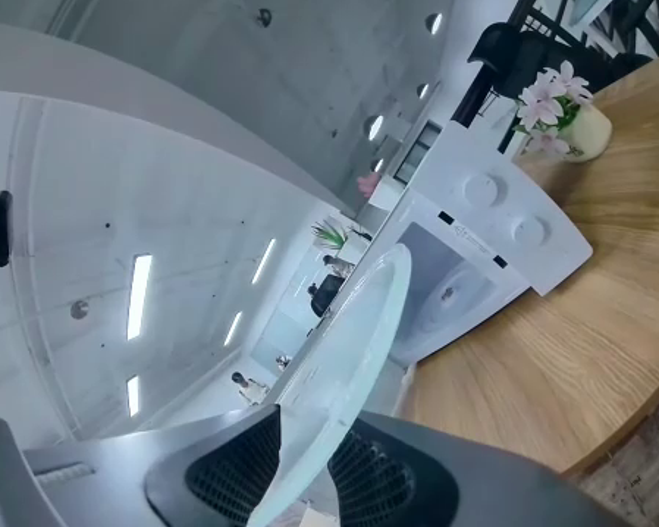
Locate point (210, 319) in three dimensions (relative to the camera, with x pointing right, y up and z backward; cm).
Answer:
(-288.1, -129.4, -480.8)

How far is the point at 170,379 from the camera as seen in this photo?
414.2 centimetres

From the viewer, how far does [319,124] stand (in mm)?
3810

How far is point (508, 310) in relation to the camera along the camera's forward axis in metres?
0.313

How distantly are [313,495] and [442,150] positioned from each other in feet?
1.776

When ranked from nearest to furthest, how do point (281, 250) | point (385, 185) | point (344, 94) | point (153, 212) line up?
point (385, 185) → point (153, 212) → point (344, 94) → point (281, 250)

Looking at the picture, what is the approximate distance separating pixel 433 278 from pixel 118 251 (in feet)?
10.702

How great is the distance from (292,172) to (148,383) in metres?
5.181

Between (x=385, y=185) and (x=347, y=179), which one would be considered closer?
(x=385, y=185)

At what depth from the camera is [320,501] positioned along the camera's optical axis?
25.2 cm

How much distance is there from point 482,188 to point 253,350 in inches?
254.00

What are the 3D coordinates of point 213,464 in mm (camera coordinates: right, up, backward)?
(-38, -66, -50)

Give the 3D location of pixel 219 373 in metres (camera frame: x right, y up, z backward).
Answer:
(-2.920, -2.868, -4.985)

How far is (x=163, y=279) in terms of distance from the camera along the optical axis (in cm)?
300.6

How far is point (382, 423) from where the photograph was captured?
0.253 ft

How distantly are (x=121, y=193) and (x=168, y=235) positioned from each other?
996 millimetres

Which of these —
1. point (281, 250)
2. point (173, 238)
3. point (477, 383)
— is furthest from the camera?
point (281, 250)

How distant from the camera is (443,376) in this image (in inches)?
14.00

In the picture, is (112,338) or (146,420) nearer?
(112,338)

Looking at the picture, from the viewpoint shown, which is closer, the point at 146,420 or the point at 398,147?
the point at 146,420

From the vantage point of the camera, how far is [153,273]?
2.763 meters

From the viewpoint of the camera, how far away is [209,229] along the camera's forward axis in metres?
3.482

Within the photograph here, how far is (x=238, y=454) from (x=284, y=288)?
564.0 cm
